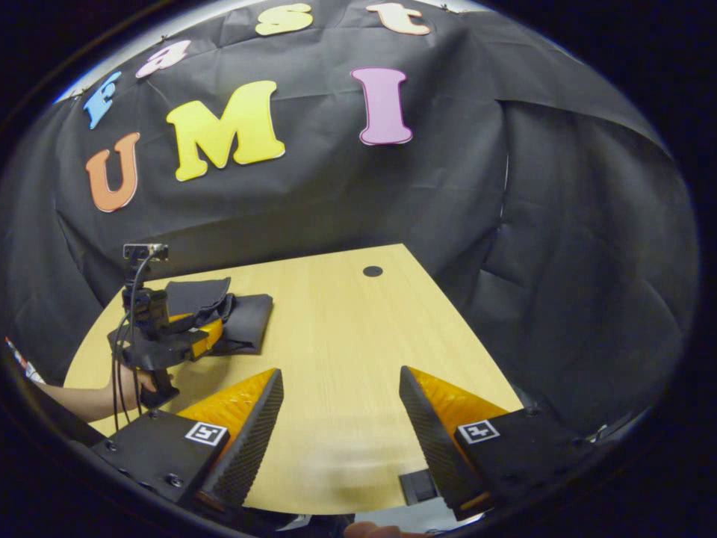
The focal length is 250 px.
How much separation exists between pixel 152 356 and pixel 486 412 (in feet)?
1.087

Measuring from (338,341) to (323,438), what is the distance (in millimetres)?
215

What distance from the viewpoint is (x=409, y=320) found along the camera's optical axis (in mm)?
469

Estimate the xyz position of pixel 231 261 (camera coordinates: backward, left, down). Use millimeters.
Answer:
(-727, 426, -33)

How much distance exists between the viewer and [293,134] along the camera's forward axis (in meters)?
0.539

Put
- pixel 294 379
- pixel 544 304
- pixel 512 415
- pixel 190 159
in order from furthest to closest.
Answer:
pixel 544 304, pixel 190 159, pixel 294 379, pixel 512 415

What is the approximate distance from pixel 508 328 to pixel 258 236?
1068 mm

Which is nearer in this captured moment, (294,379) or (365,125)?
(294,379)

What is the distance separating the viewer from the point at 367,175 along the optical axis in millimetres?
659

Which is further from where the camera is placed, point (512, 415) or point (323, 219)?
point (323, 219)

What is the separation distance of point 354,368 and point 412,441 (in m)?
0.175

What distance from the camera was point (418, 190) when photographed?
729 mm

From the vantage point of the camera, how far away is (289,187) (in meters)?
0.621

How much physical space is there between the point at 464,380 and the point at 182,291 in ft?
2.188

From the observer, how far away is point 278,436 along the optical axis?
0.252 meters

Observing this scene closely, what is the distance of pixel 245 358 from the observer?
0.398m

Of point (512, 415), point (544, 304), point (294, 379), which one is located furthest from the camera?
point (544, 304)

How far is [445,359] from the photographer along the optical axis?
0.366m

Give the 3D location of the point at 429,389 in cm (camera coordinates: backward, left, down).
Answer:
(-11.2, -4.0, 7.5)

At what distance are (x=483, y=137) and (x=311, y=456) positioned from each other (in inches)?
39.75

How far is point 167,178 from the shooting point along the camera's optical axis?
0.507m

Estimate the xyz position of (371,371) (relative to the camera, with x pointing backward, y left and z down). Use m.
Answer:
(-0.363, -0.024, 0.192)

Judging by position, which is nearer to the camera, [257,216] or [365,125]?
[365,125]
